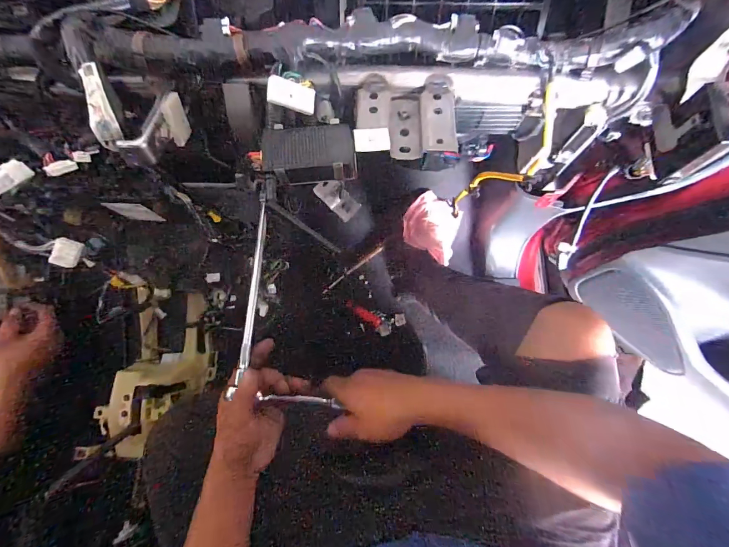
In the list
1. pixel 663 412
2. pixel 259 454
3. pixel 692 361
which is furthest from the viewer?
pixel 663 412

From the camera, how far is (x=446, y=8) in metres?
0.404

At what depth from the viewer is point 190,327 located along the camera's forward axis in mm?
642

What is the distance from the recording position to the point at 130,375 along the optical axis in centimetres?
53.3

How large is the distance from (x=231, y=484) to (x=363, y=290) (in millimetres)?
548

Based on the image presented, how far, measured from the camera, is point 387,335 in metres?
0.859

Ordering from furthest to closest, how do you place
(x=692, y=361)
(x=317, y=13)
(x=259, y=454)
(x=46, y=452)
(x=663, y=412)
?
(x=663, y=412)
(x=692, y=361)
(x=46, y=452)
(x=317, y=13)
(x=259, y=454)

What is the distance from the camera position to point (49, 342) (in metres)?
0.533

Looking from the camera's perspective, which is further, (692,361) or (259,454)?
(692,361)

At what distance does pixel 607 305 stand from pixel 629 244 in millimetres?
158

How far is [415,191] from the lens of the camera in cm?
88.7

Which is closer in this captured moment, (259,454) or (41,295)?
(259,454)

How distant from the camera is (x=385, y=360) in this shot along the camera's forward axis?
2.761 ft

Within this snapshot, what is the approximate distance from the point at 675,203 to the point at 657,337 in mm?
296

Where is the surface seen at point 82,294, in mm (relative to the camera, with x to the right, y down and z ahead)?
(-459, 34, 561)

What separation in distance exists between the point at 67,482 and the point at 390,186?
0.813m

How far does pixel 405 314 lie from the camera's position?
34.03 inches

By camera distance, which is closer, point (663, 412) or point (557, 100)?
point (557, 100)

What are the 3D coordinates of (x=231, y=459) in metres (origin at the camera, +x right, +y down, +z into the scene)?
(-0.151, 0.210, 0.398)

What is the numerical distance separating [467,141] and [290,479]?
1.720 ft

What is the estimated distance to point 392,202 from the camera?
90.5 centimetres

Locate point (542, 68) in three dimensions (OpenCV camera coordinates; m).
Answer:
(0.181, -0.210, 0.364)

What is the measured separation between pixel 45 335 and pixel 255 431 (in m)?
0.390
